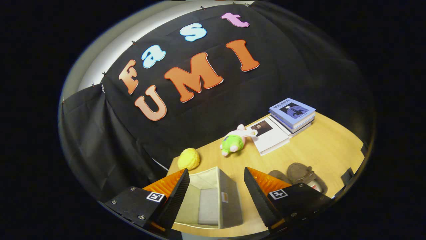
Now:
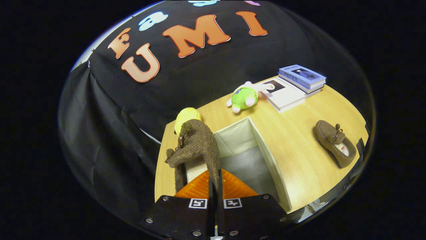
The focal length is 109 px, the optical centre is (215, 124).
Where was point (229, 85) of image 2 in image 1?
[228, 125]
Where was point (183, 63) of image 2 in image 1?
[185, 106]
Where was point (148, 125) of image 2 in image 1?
[159, 156]
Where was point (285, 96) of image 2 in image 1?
[269, 138]
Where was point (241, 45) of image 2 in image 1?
[235, 84]
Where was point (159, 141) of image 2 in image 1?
[168, 169]
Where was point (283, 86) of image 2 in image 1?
[270, 128]
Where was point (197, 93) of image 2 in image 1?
[201, 133]
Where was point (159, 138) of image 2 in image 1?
[168, 167]
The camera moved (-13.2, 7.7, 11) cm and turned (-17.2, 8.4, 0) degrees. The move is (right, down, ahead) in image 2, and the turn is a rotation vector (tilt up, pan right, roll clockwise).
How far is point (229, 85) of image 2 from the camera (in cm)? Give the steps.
Match in image 1: (228, 125)
Lens distortion: too large to triangulate
Depth: about 74.8 cm
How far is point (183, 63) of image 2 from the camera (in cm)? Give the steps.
Match in image 1: (185, 106)
Lens distortion: too large to triangulate
Depth: about 58.6 cm
